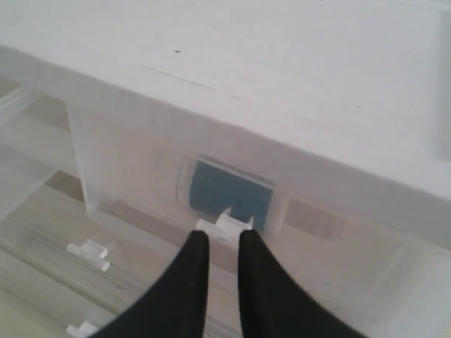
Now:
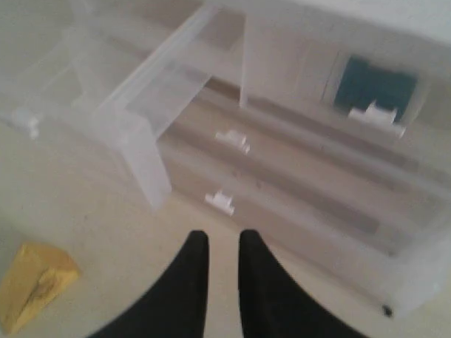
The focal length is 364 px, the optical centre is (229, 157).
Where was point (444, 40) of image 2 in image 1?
[272, 142]
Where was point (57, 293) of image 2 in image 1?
out of view
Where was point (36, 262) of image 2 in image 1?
out of view
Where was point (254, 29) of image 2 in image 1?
[78, 118]
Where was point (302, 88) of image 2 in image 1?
[149, 190]
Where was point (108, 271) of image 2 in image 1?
out of view
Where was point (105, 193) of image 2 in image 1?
out of view
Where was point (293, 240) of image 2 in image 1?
out of view
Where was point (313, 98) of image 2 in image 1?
[164, 203]
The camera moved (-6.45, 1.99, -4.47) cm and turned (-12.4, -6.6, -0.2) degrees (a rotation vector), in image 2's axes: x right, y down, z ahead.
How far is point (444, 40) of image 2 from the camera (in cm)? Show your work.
Match in image 1: (272, 142)
Lens distortion: small
Corrected for the turn = (272, 142) rotated by (12.4, 6.6, 0.2) degrees = (318, 60)
Shift in x = 318 - 444 = -126 px
Pixels from centre = 318 - 229 = 89 px
Depth = (focal length * move right - pixels from centre * move ahead) / shift = (364 * (-6.45) - 89 * (-4.47)) / (-126) = (-2347.8 - (-397.83)) / (-126) = -1949.97 / (-126) = 15.5 cm
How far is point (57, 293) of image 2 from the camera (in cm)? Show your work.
Match in image 1: out of view, so can't triangulate
Estimated depth ~ 29.9 cm
